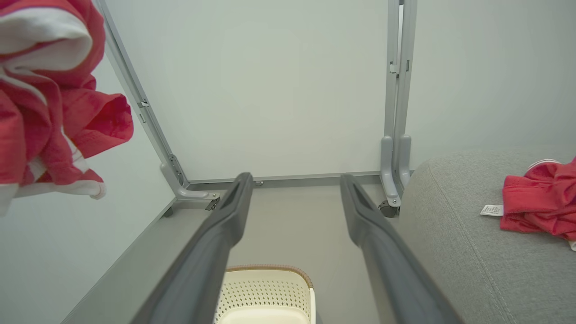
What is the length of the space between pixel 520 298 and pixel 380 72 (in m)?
0.679

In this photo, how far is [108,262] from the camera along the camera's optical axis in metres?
0.702

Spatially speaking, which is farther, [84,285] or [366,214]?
[84,285]

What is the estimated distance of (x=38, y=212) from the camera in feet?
1.771

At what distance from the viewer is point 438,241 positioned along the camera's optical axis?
0.356 m

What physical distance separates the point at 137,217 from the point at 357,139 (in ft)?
2.917

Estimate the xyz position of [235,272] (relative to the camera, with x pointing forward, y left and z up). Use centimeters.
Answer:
(54.3, 12.7, -27.6)

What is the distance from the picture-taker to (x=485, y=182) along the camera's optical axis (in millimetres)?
371

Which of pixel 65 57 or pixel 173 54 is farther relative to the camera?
pixel 173 54

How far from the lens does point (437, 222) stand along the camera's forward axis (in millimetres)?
381

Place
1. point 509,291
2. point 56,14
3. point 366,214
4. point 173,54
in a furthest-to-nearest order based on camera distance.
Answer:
point 173,54, point 509,291, point 56,14, point 366,214

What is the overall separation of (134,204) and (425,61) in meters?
1.119

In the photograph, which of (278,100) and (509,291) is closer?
(509,291)

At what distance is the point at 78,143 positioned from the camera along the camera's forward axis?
154 mm

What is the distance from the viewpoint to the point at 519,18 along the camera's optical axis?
58.8cm

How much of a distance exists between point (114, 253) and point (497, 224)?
39.33 inches

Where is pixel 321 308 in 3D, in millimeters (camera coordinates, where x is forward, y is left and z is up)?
(571, -90, -383)

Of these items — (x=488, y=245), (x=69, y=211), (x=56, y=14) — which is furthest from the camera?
(x=69, y=211)

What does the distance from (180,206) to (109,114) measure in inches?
40.11

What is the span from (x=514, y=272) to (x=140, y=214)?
101.4 cm

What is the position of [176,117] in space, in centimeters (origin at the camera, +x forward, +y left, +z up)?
(95.2, 47.9, 19.1)

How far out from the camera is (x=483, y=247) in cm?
29.2

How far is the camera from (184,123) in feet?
3.155
